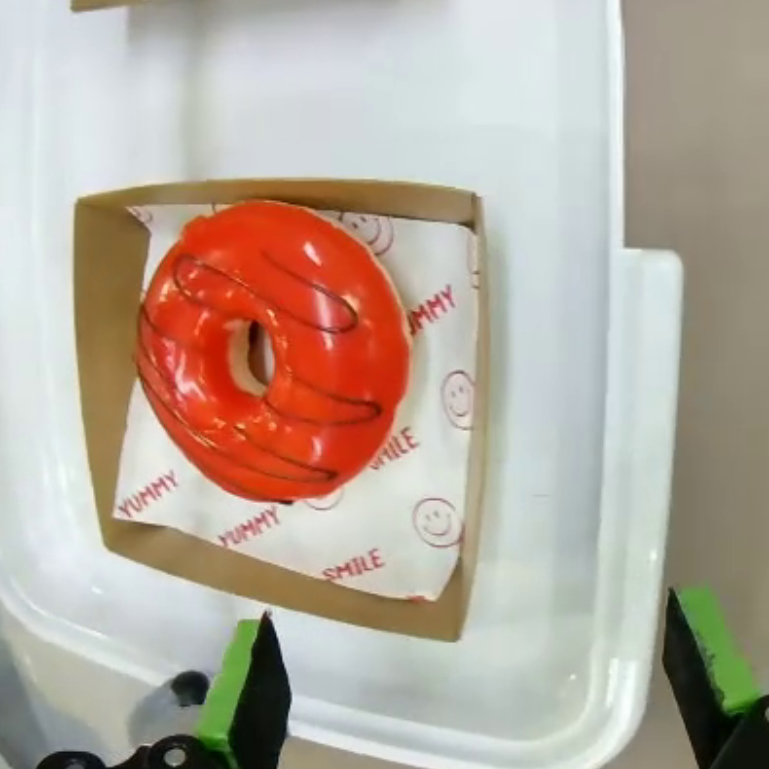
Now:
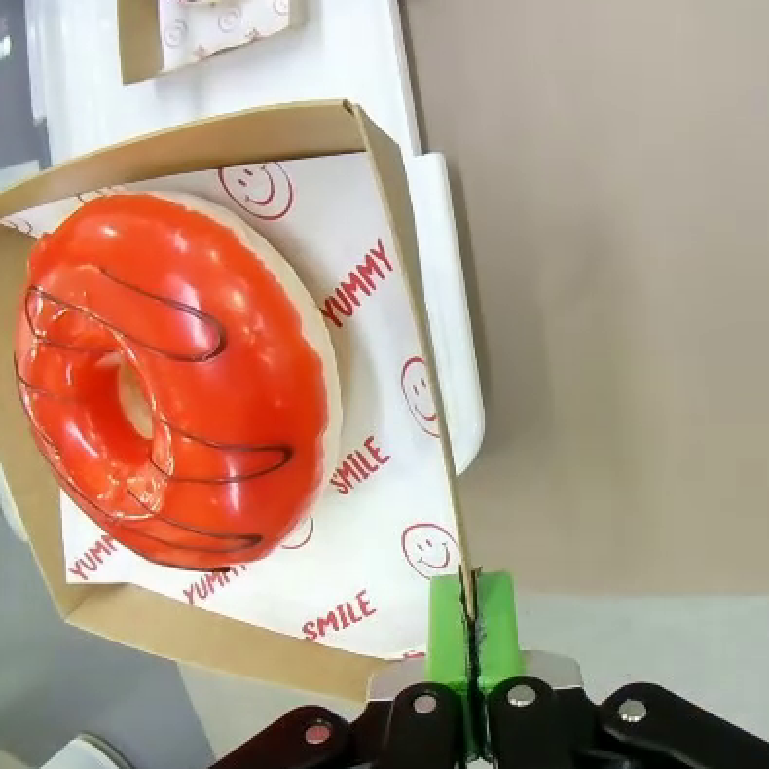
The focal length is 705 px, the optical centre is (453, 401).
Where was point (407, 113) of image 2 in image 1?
[619, 159]
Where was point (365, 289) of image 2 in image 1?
moved
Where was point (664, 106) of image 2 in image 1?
out of view
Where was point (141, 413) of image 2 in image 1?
moved
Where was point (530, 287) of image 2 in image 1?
[757, 500]
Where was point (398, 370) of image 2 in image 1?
moved
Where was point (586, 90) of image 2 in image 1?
out of view
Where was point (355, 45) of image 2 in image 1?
[519, 7]
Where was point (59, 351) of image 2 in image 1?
moved
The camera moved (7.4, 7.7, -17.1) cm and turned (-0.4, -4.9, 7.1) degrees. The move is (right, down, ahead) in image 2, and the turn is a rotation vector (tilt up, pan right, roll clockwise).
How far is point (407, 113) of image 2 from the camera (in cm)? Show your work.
In image 1: (619, 159)
Lens distortion: too large to triangulate
Depth ≈ 34.3 cm
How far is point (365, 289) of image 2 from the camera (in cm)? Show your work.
In image 1: it moved, so can't triangulate
Depth ≈ 14.5 cm
